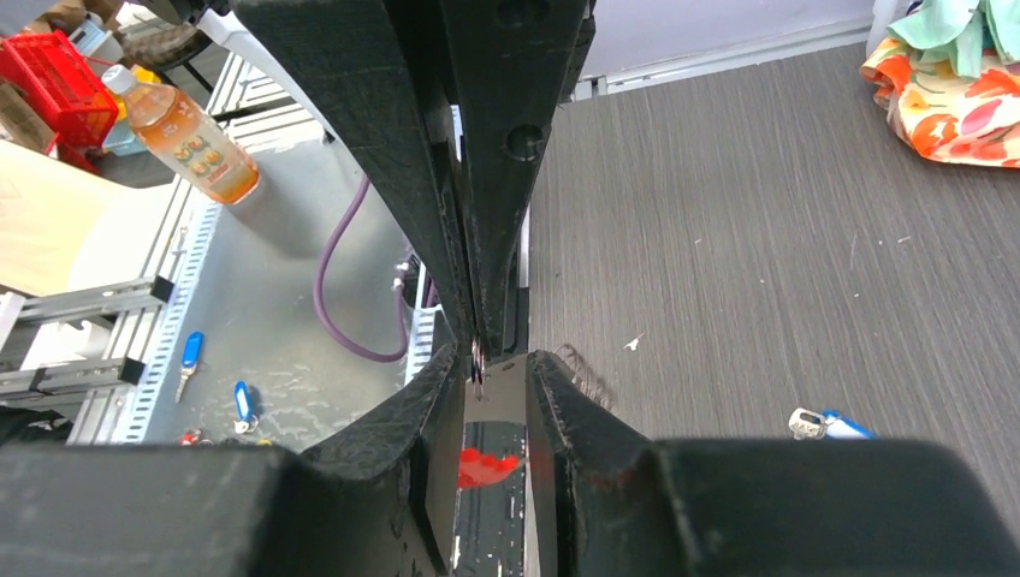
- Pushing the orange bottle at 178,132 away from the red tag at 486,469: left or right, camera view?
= left
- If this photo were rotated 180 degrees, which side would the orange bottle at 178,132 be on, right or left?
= right
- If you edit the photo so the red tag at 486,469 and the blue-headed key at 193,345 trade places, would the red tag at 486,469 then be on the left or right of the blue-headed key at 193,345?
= left
